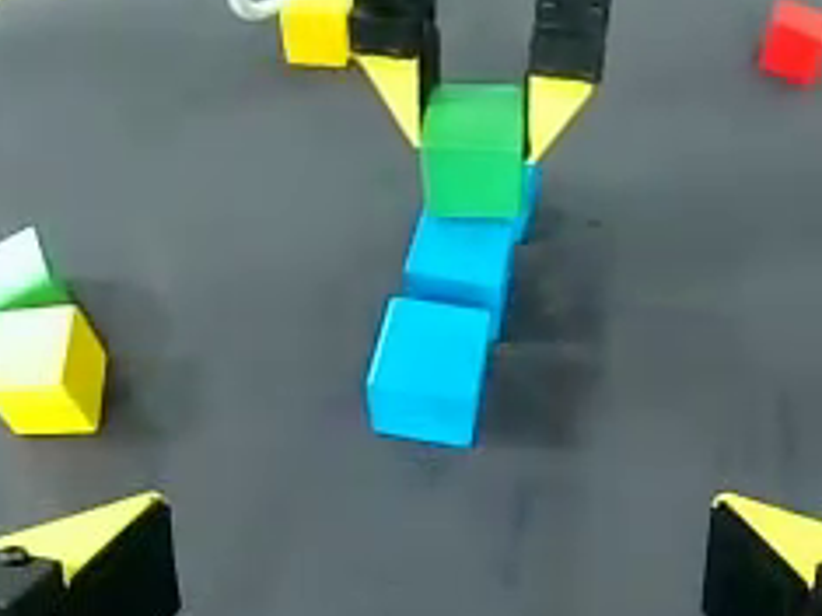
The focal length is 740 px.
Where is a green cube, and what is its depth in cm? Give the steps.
Pixel: (470, 124)
Edge pixels: (472, 85), (472, 218)
Span in the image = 218 - 85 = 133 px
Actual span ≈ 4.2 cm
Distance = focal length · actual span / span in the image = 740 · 4.2 / 133 = 23.4 cm
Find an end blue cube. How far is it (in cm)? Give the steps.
Pixel: (431, 351)
Edge pixels: (417, 438), (438, 303)
Span in the image = √((438 - 417)² + (438 - 303)²) = 137 px
Actual span ≈ 3.9 cm
Distance = focal length · actual span / span in the image = 740 · 3.9 / 137 = 21.1 cm
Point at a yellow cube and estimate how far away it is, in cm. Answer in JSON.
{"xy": [43, 376], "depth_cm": 18.9}
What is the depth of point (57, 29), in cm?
36.9
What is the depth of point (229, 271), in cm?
25.6
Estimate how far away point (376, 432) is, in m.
0.216
